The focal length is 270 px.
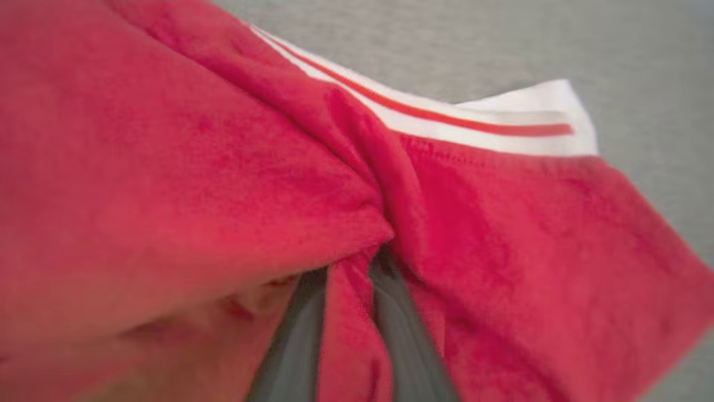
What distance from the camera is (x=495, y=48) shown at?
0.156 m

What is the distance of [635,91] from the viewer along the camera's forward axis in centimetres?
15.7

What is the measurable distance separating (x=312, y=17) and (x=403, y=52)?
56 mm

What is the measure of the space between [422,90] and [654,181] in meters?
0.137

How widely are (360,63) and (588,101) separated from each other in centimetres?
13.1

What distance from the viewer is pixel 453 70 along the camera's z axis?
0.491ft

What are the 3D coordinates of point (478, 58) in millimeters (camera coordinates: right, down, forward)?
(69, -76, 153)

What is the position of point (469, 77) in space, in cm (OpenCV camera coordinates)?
(6.3, -6.4, 14.9)

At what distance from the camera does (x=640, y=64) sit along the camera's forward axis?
0.539 ft

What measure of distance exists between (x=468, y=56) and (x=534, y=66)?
40mm

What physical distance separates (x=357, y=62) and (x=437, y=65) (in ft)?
0.143

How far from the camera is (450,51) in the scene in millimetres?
153

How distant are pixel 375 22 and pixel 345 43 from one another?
0.023 meters

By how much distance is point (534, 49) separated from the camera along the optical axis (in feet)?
0.518

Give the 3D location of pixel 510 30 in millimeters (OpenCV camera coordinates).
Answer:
(93, -97, 160)

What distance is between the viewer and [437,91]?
146 millimetres

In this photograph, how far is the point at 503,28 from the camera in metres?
0.160

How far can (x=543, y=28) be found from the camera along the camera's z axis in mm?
163
